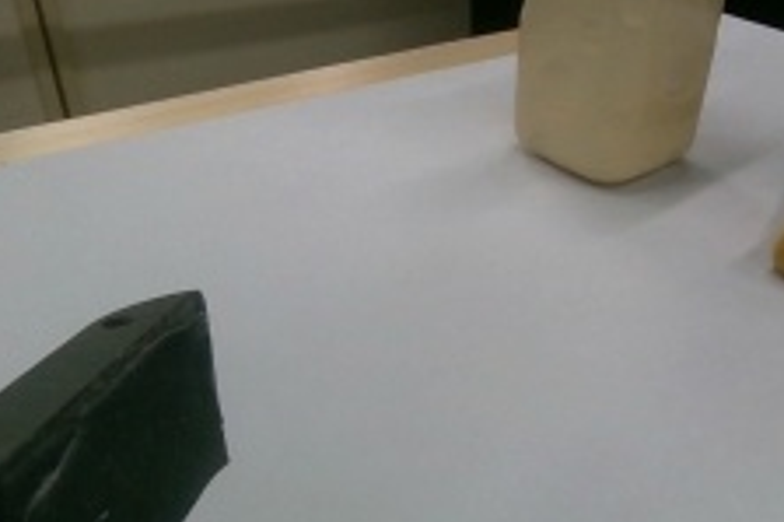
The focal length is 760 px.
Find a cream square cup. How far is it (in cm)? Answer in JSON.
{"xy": [621, 19], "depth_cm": 34.3}
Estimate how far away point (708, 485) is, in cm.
23.0
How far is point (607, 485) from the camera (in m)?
0.228
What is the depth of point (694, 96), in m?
0.393
